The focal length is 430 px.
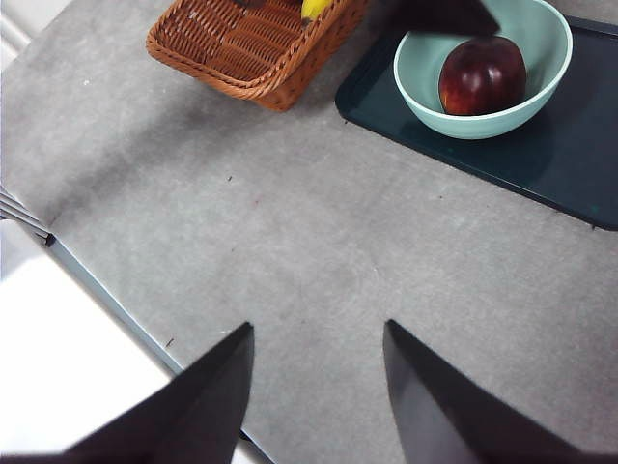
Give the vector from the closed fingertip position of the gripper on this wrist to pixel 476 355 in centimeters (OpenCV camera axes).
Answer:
(10.3, 5.1, 16.0)

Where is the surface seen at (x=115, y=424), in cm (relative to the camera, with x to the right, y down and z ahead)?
(-3.4, 3.3, 7.4)

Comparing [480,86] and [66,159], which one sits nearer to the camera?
[480,86]

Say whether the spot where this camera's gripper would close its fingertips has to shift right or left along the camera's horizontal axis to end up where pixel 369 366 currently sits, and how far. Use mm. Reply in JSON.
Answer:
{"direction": "right", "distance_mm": 35}

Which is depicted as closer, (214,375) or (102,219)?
(214,375)

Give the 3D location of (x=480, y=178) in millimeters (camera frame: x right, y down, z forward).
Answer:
(126, -40, 336)

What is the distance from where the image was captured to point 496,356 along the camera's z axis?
280 millimetres

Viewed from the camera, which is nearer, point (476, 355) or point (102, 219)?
point (476, 355)

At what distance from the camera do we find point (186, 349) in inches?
13.87

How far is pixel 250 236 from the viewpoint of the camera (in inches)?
14.96

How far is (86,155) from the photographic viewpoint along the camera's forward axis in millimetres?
501

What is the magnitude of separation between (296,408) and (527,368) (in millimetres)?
154

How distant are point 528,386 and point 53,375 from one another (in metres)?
0.383

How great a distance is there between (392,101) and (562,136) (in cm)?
14.0

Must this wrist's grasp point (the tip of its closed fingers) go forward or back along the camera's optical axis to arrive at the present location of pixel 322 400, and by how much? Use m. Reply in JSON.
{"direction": "forward", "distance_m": 0.179}

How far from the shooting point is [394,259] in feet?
1.079

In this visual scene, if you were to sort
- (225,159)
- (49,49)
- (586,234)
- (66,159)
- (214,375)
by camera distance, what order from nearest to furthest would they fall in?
(214,375)
(586,234)
(225,159)
(66,159)
(49,49)

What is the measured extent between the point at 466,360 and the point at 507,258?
0.076 meters

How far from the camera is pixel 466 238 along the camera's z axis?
31.9 centimetres

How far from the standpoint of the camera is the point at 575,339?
27.0 centimetres

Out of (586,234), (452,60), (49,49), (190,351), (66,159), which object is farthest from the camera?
(49,49)

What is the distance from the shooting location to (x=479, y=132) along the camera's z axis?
0.315 meters

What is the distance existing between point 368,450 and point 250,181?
24.6cm

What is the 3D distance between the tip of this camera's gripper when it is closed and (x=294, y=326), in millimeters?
214

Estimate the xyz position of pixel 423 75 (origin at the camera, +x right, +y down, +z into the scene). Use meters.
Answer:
(0.088, -0.128, 0.362)

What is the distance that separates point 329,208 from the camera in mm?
366

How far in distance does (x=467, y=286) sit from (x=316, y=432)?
0.144m
